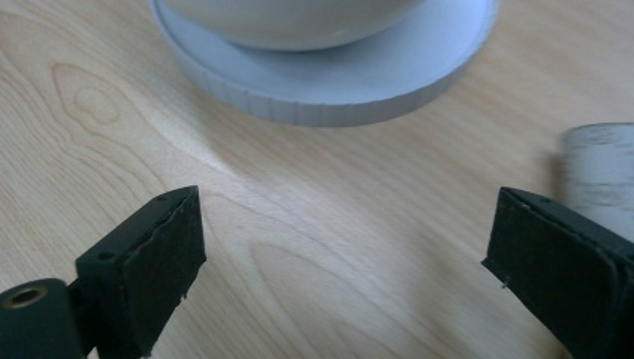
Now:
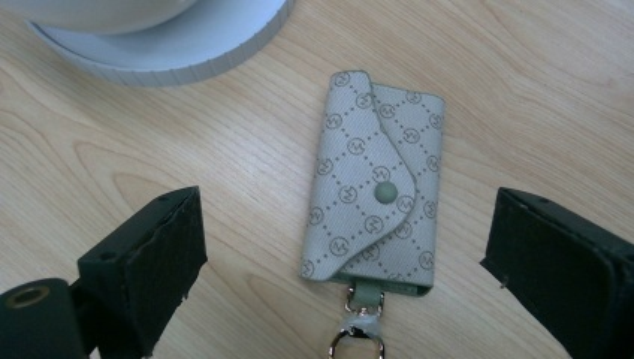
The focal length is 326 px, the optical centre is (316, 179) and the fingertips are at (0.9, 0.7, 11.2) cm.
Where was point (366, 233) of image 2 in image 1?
out of view
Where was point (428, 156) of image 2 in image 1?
out of view
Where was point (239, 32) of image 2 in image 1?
[434, 65]
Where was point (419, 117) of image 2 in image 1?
out of view
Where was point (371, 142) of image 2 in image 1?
out of view
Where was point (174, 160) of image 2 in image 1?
[333, 227]
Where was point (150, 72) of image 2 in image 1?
[318, 105]
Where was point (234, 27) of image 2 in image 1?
[424, 59]
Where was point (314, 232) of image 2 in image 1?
out of view
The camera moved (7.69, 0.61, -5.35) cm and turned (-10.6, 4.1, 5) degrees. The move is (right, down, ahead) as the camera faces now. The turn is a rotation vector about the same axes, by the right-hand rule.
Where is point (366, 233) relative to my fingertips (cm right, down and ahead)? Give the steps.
Match in image 1: out of view, so can't triangulate
Depth: about 14.5 cm
Right of the camera = (x - centre x) * depth / focal length = (366 - 316) * 14.5 / 326 = 2.2 cm
Down from the camera = (y - centre y) * depth / focal length = (233 - 179) * 14.5 / 326 = 2.4 cm
From the fingertips = (right, down, depth) - fingertips = (2.2, 2.4, 14.5) - (0.9, 0.7, 11.2) = (1.3, 1.7, 3.3) cm
Between the fingers? no
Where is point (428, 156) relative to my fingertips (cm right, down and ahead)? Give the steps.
Match in image 1: out of view, so can't triangulate
Depth: about 16.6 cm
Right of the camera = (x - centre x) * depth / focal length = (428 - 316) * 16.6 / 326 = 5.7 cm
Down from the camera = (y - centre y) * depth / focal length = (156 - 179) * 16.6 / 326 = -1.2 cm
From the fingertips = (right, down, depth) - fingertips = (5.7, -1.2, 16.6) - (0.9, 0.7, 11.2) = (4.8, -1.9, 5.4) cm
Between the fingers? no
